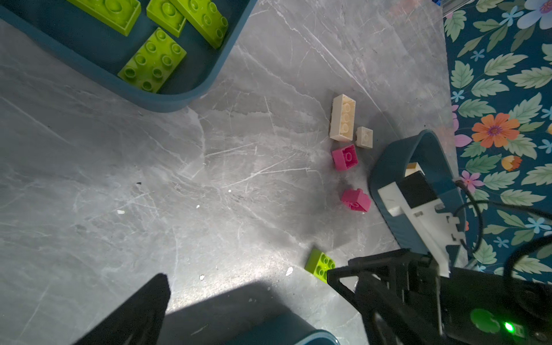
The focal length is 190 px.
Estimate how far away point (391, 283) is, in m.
0.163
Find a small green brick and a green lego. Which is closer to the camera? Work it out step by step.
Small green brick: at (319, 264), depth: about 27.1 cm
Green lego: at (152, 65), depth: about 18.7 cm
Depths: 18.7 < 27.1
Closer: green lego
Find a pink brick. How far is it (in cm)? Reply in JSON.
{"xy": [355, 199], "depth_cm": 30.7}
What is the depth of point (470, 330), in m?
0.150
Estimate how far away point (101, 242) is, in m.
0.174
